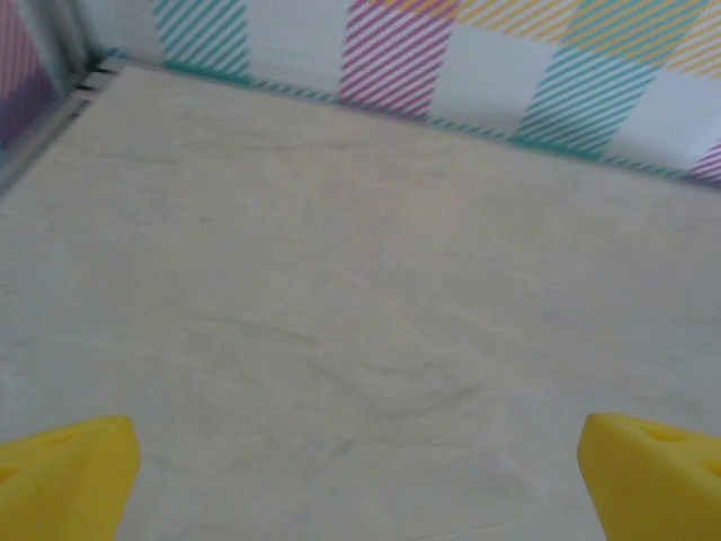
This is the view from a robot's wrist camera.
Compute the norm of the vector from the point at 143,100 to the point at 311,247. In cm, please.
Approximately 21.3 centimetres.
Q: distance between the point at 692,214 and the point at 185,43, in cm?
Roughly 48.5 centimetres in a straight line.
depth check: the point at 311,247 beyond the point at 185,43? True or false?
False.
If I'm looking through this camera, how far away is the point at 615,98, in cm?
Somewhere near 38.7 centimetres.
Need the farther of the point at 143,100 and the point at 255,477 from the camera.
The point at 143,100 is further.
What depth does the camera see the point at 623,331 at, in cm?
Somewhere near 29.7 centimetres.
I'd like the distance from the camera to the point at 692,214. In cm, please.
The depth is 38.0 centimetres.
